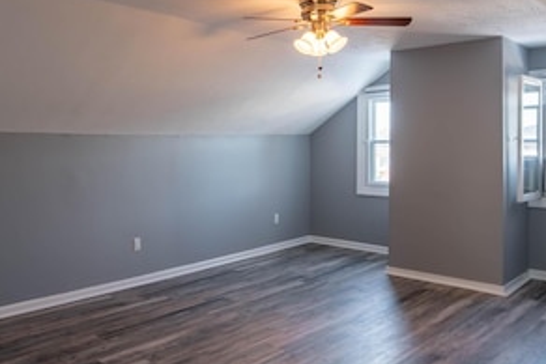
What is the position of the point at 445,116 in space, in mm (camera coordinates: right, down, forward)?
(1647, -646, 5402)

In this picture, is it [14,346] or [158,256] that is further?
[158,256]

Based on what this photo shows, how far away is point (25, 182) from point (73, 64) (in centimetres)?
120

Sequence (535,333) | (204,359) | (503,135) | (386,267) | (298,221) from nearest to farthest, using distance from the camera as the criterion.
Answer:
1. (204,359)
2. (535,333)
3. (503,135)
4. (386,267)
5. (298,221)

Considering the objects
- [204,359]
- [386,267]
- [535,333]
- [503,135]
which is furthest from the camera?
[386,267]

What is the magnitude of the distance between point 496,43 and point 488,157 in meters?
1.05

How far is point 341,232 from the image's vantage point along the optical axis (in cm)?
724

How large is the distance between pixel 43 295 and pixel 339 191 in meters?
4.18

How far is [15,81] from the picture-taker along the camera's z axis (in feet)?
11.8

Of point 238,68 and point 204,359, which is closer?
point 204,359

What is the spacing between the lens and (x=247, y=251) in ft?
21.3

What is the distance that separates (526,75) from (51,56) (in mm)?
4476

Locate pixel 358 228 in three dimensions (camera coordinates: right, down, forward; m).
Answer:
(1.06, 0.62, 7.08)

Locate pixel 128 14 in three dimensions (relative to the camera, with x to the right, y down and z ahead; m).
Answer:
(-1.05, -1.20, 3.54)

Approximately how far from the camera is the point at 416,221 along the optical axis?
566cm

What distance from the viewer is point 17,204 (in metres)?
4.14

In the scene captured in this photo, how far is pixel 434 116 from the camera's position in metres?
5.47

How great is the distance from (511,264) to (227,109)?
125 inches

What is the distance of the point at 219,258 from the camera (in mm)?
6107

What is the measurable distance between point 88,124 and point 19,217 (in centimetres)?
104

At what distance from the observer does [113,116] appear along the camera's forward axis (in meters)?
4.59

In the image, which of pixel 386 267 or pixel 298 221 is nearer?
pixel 386 267

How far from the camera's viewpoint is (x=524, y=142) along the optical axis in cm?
541
